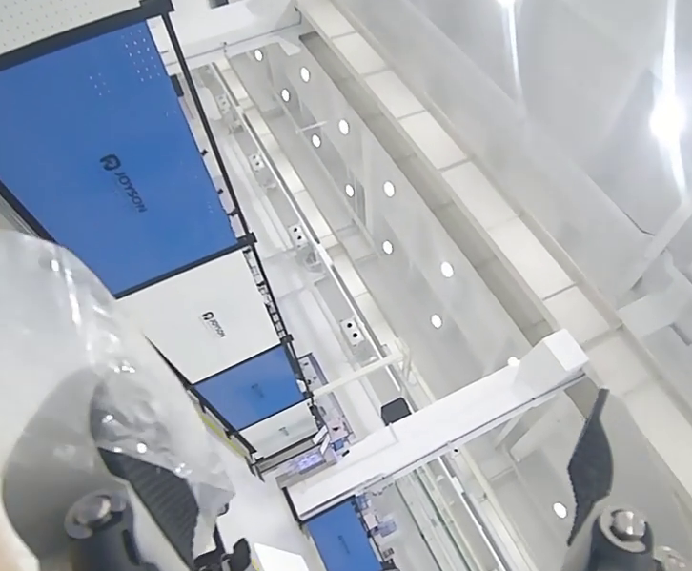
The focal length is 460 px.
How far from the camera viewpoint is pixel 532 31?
274.02 inches

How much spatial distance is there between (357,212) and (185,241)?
724.0 cm

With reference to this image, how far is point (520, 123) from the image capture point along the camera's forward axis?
7421mm

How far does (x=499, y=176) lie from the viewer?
26.751 ft

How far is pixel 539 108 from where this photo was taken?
731.6 centimetres

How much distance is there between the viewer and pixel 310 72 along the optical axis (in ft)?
33.375

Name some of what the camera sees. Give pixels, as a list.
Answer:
- clear plastic bag [101, 343]

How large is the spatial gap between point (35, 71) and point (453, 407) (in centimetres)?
596.7

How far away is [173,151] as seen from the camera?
2.515 meters

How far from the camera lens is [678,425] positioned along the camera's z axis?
20.367ft

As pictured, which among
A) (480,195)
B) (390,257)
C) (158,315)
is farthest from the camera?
(390,257)

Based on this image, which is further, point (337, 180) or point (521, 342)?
point (337, 180)

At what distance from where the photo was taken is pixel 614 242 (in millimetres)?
6815

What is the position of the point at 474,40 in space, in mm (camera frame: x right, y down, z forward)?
(2040, -3868, 7818)

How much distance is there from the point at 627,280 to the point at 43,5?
7.358 m

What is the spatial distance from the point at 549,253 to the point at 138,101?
22.209 feet

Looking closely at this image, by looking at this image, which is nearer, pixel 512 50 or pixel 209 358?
pixel 209 358

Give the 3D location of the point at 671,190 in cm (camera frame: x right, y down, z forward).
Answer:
(428.1, -127.6, 598.2)
